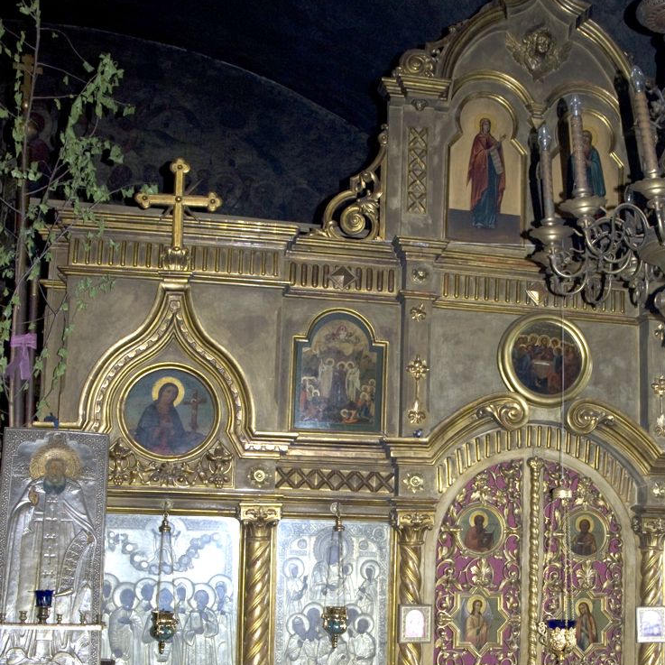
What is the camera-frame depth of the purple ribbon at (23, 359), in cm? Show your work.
Edge pixels: (29, 332), (22, 381)
Actual size parallel to the image plane ~ 26.4 cm
Apparent size = sqrt((29 - 22)**2 + (381 - 332)**2) = 49 px
Focal length ~ 1000 px
Distance from the camera = focal length * actual size / apparent size = 1000 * 26.4 / 49 = 538.8 cm
